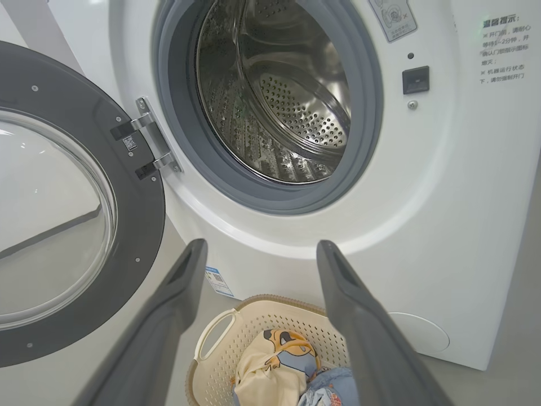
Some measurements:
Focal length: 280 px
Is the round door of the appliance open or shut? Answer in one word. Open
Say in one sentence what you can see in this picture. A white front-loading washing machine stands with its round door swung aside, and a beige basket of clothes sits below it between two gripper fingers.
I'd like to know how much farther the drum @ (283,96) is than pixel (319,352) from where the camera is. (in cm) Around 20.1 cm.
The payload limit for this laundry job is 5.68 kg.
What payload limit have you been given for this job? The payload limit for this job is 5.68 kg.
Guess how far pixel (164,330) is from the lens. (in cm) Around 6.8 cm.
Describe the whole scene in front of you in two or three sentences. A white washing machine fills most of the view, with its glass door swung out to the left and its metal drum showing inside a grey rubber seal. Below it is a beige perforated basket holding some fabric items, including a cream one and a blue one. Two dark gripper fingers reach in from the bottom of the view.
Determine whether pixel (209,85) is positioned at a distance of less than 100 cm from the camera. Yes.
